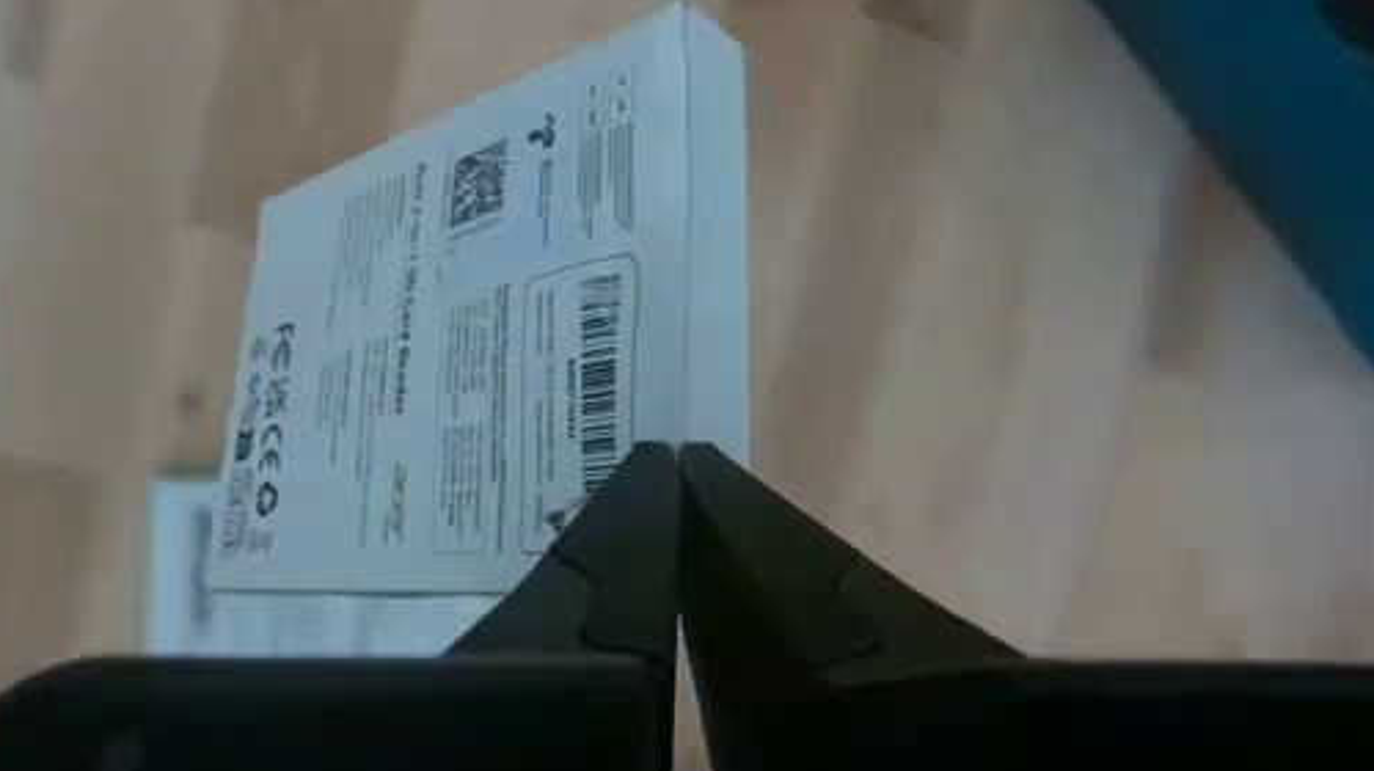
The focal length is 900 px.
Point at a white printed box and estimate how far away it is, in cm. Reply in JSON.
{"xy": [497, 312], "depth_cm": 13.9}
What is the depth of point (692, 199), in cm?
12.2
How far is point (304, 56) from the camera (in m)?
0.248
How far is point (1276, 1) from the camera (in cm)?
24.4
